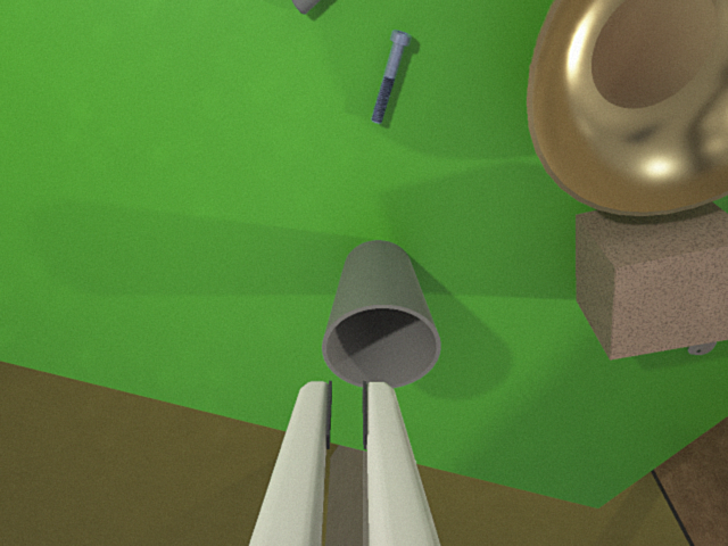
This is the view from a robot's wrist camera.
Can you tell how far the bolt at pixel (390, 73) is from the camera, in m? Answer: That's 0.293 m.
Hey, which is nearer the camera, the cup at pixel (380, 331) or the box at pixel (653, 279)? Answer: The box, it seems.
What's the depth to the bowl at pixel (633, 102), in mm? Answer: Maybe 310 mm.
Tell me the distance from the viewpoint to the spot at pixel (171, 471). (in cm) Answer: Maybe 223.1 cm.
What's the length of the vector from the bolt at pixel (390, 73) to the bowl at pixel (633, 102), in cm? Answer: Straight line: 16.0 cm.
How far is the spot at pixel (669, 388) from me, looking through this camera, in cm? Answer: It's 48.2 cm away.
